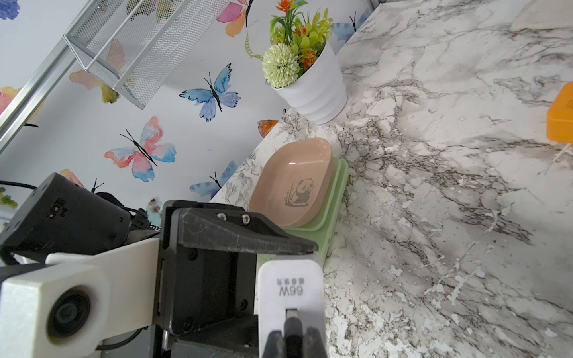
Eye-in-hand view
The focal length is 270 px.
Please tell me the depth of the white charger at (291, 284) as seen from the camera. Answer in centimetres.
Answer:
9.5 centimetres
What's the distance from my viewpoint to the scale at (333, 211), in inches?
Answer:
15.3 inches
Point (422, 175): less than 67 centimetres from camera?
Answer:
Yes
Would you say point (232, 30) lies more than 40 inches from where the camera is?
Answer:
No
